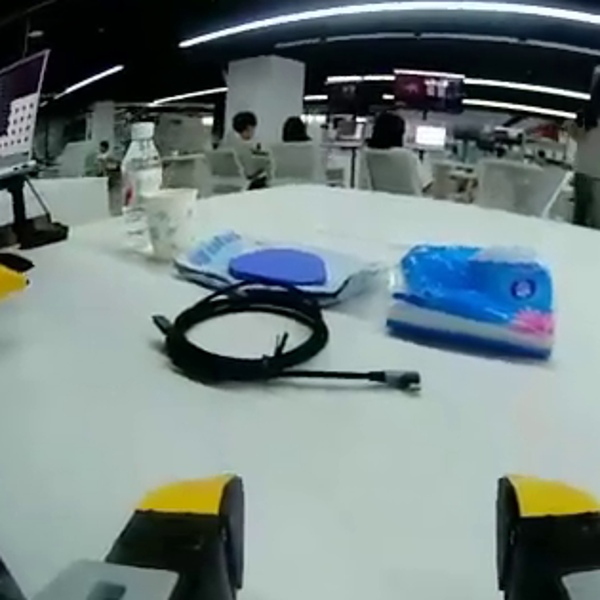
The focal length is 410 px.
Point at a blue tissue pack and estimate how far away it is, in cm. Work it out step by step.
Pixel: (467, 296)
Opposite edges: (400, 283), (553, 307)
Size in pixels = sqrt((553 - 400)**2 + (307 - 283)**2) = 155 px
Physical size ~ 12.6 cm
Distance = focal length * physical size / size in pixels = 410 * 12.6 / 155 = 33.3 cm
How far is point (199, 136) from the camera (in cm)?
526.7
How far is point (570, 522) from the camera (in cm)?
7.3
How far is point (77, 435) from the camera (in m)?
0.18
